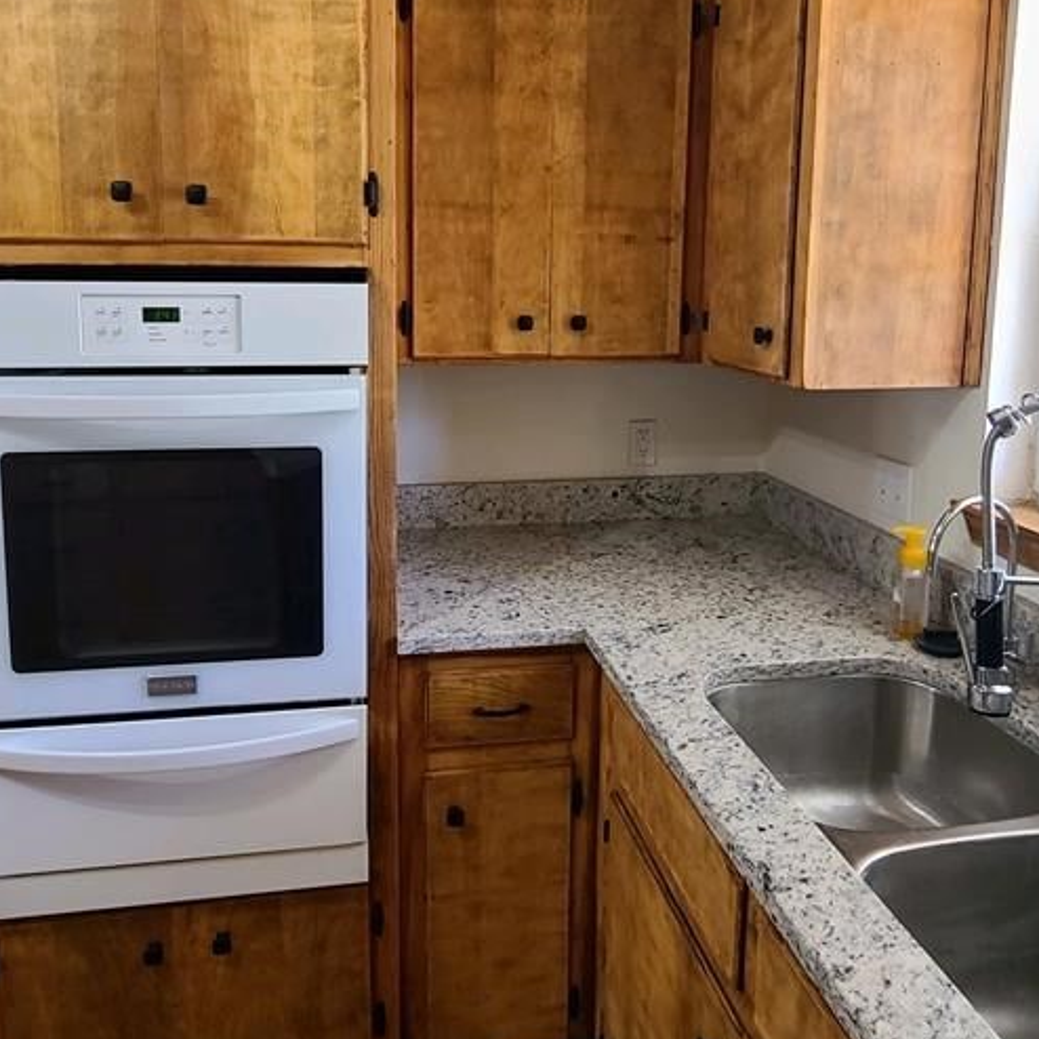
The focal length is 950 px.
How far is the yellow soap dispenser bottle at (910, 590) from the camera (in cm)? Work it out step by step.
Edge pixels: (912, 525), (908, 642)
Physical size: about 20.0 cm
Apparent size = sqrt((912 - 908)^2 + (642 - 525)^2) = 117 px
Distance from the camera = focal length * physical size / apparent size = 950 * 20.0 / 117 = 162.4 cm
